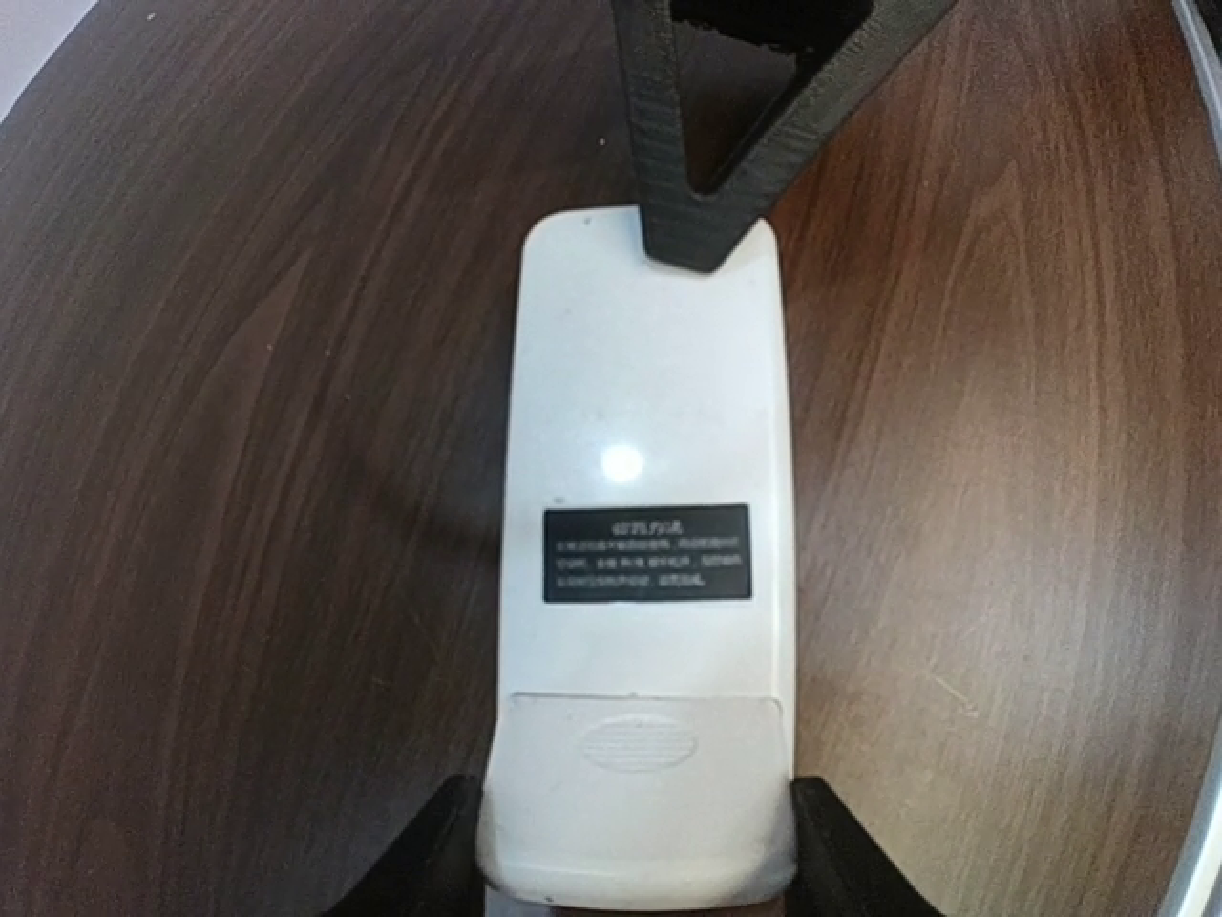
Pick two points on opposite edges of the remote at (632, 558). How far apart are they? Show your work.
Physical size ~ 5.2 cm
Edge pixels: (501, 558), (795, 558)
Size in the image = 795 - 501 = 294 px
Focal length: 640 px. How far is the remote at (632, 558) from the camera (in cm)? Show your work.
Depth = focal length * physical size / size in the image = 640 * 5.2 / 294 = 11.3 cm
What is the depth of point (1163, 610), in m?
0.110
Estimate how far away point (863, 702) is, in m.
0.117
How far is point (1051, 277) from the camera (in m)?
0.133
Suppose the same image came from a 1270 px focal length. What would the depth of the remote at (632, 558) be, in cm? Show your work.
Depth = focal length * physical size / size in the image = 1270 * 5.2 / 294 = 22.5 cm
